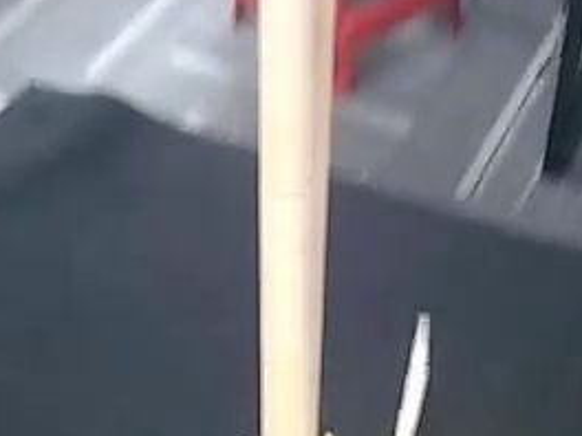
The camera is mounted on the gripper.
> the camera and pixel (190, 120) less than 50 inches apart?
no
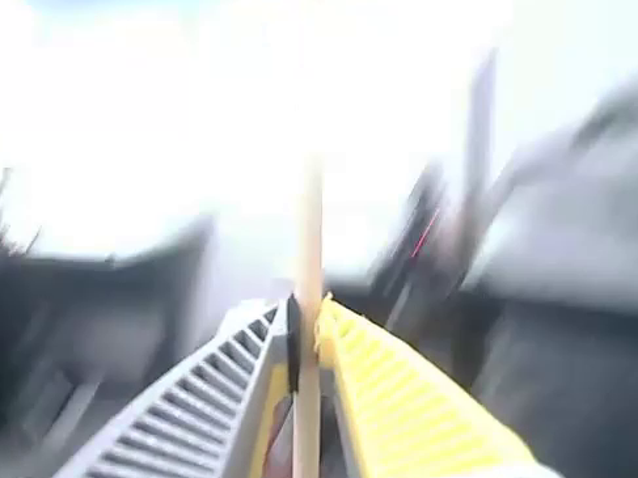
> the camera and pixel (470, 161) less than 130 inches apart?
yes
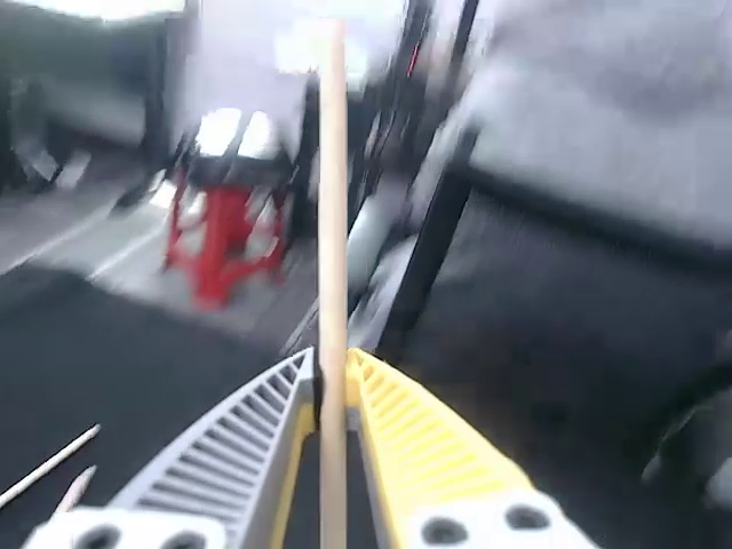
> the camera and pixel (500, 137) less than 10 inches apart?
no
